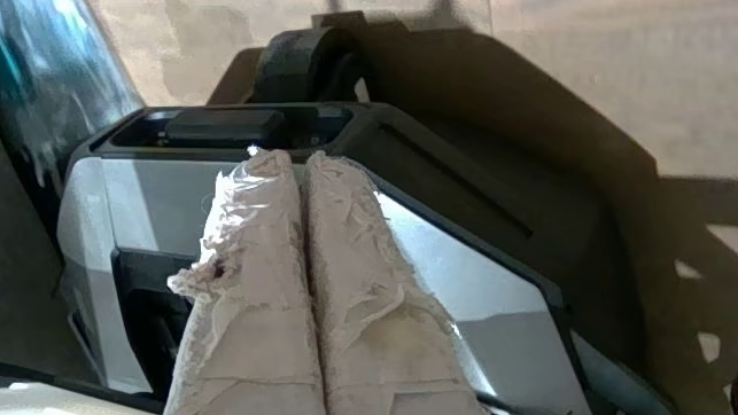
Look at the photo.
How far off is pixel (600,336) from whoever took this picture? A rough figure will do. 62 cm
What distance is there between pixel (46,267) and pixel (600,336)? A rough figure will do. 67 cm
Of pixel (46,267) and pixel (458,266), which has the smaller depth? pixel (458,266)
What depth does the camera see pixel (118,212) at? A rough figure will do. 63 cm
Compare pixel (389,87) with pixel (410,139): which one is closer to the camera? pixel (410,139)
